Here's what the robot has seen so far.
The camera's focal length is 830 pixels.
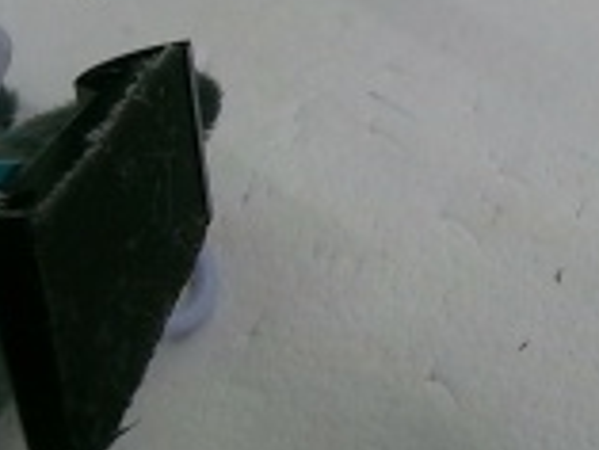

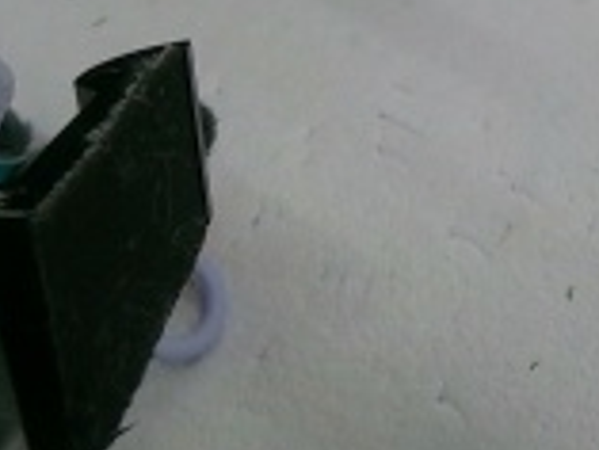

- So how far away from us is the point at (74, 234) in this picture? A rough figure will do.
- 8 cm.
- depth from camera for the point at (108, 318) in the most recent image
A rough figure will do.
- 9 cm.
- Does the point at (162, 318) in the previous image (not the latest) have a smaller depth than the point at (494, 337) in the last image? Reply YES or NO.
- YES.
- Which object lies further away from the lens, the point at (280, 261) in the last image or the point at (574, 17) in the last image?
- The point at (574, 17) in the last image.
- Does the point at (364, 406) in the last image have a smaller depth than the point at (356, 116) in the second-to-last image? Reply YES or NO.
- YES.
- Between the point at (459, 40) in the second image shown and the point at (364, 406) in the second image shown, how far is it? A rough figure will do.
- 11 cm.
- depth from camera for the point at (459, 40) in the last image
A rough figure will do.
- 22 cm.
